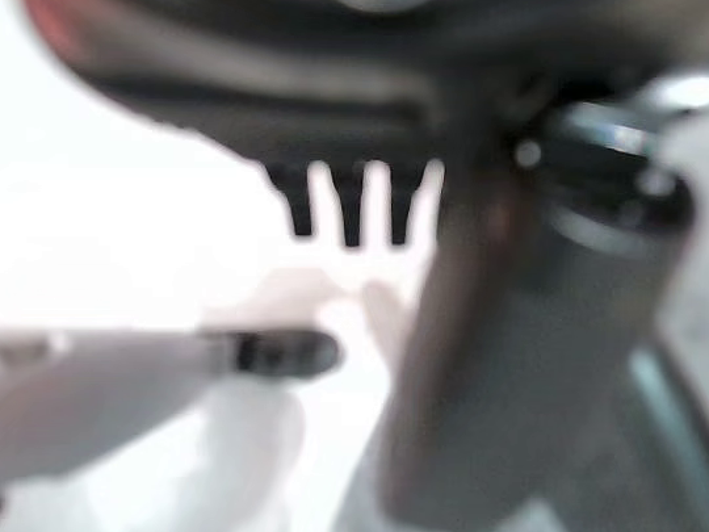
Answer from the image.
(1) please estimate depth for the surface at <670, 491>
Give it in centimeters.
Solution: Approx. 10.5 cm.
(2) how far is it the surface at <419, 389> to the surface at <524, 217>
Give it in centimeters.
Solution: Approx. 4.2 cm.
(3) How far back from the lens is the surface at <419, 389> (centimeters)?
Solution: Approx. 7.7 cm.
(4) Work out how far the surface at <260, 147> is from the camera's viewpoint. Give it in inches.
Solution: Approx. 2.7 in.
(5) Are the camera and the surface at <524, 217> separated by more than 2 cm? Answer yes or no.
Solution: Yes.
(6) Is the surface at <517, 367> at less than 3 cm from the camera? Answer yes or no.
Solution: No.
